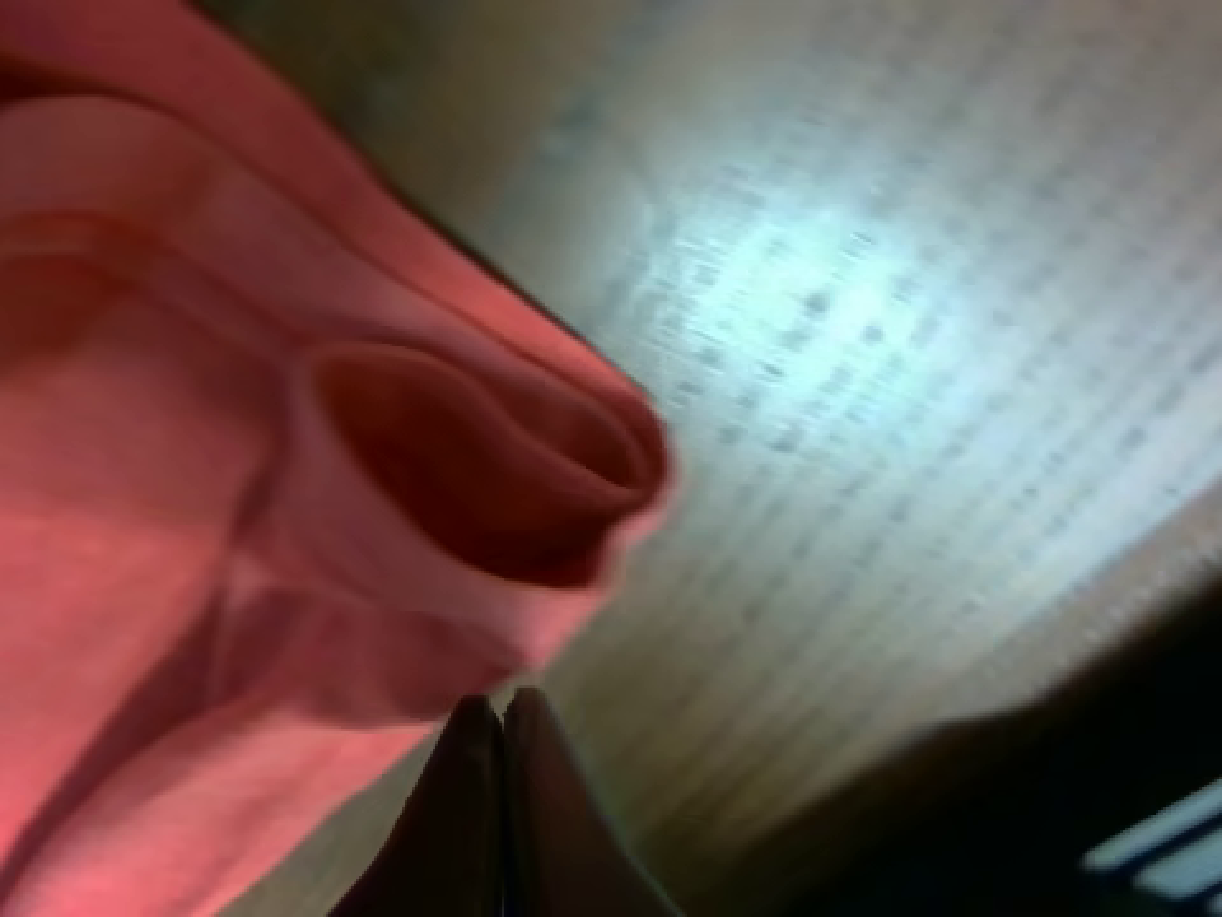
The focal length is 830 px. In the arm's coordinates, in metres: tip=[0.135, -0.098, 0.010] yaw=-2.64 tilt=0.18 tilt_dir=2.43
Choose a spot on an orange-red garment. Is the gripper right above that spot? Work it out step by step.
Orange-red garment: at (174, 482)
Going straight down, the gripper lands at: (485, 598)
Gap right in the picture: about -0.037 m
Gap up in the picture: about 0.024 m
Picture right, in the arm's axes = (cos(yaw), sin(yaw)) = (cos(-2.64), sin(-2.64)) = (-0.877, -0.481)
Picture up, in the arm's axes = (-sin(yaw), cos(yaw)) = (0.481, -0.877)
Move = gap right * picture right + gap up * picture up = -0.037 * (-0.877, -0.481) + 0.024 * (0.481, -0.877) = (0.044, -0.003) m
Goal = tip + move = (0.135, -0.098) + (0.044, -0.003) = (0.179, -0.101) m
Length of the move = sqrt(0.044^2 + (-0.003)^2) = 0.044 m
Lined up (within 0.02 m)? 0.044 >= 0.02, so no
